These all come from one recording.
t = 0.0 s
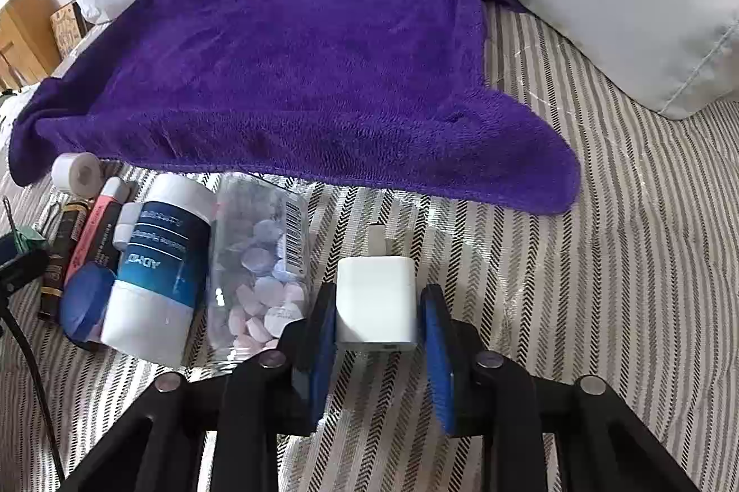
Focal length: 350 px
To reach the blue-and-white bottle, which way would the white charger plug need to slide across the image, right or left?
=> left
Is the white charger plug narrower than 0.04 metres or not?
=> yes
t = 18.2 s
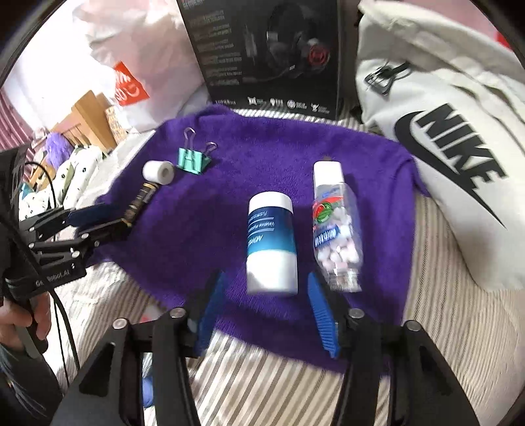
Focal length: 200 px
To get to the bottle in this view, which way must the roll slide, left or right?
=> right
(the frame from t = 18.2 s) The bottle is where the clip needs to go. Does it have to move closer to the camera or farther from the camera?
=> closer
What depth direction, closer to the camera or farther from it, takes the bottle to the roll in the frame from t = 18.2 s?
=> farther
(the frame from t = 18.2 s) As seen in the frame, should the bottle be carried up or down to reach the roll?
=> up
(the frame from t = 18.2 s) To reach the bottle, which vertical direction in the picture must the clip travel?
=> down
